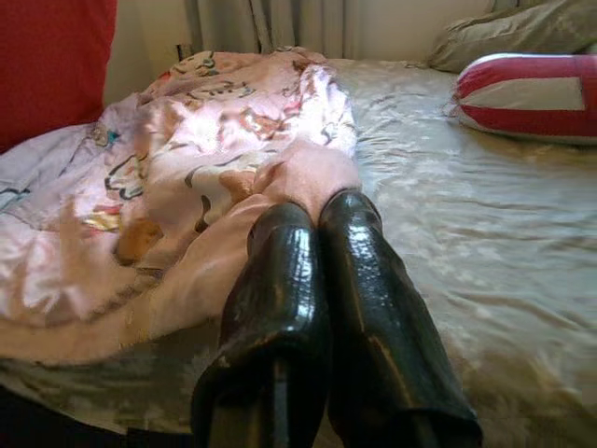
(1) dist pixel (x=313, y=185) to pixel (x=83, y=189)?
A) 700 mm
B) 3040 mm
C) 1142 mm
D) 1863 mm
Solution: A)
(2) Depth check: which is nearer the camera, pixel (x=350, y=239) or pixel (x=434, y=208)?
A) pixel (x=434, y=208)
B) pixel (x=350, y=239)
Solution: B)
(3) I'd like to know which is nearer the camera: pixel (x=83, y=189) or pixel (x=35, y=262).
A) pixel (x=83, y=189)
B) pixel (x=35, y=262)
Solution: B)
